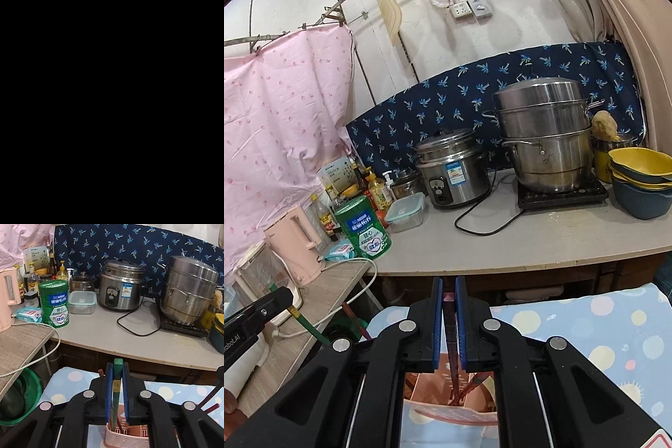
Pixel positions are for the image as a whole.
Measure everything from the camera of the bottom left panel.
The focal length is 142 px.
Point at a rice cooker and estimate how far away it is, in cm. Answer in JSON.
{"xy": [120, 285], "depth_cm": 69.5}
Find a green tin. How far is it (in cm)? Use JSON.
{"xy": [54, 304], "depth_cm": 52.3}
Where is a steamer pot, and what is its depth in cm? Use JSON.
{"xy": [188, 290], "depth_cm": 57.0}
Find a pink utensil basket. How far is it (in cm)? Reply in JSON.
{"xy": [128, 440], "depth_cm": 19.9}
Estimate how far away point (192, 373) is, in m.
0.711
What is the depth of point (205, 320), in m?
0.777
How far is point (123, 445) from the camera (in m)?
0.231
